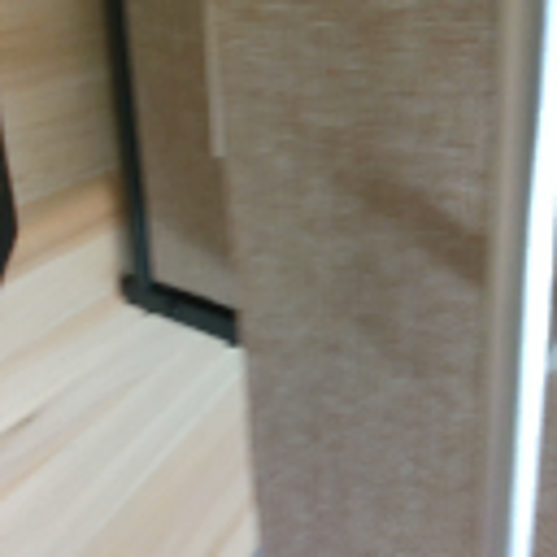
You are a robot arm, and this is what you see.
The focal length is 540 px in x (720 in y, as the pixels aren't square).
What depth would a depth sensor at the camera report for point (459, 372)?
15.5 centimeters.
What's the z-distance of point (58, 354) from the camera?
41.8 centimeters.
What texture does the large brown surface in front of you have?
It has a woven, fabric-like texture.
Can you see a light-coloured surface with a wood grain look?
Yes, a pale surface with a wood grain look is visible on the left.
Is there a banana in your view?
No, there is no banana in view.
